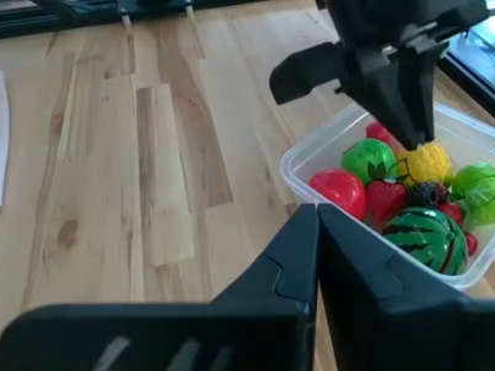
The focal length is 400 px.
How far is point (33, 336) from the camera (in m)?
0.036
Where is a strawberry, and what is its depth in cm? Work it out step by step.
Location: (385, 192)
Opposite edges: (369, 203), (404, 195)
Size in pixels = sqrt((404 - 369)^2 + (203 - 195)^2) = 36 px
Actual size: about 3.0 cm
Distance from the camera = focal length * actual size / size in pixels = 400 * 3.0 / 36 = 33.3 cm
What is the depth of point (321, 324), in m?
0.297
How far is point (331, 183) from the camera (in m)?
0.341
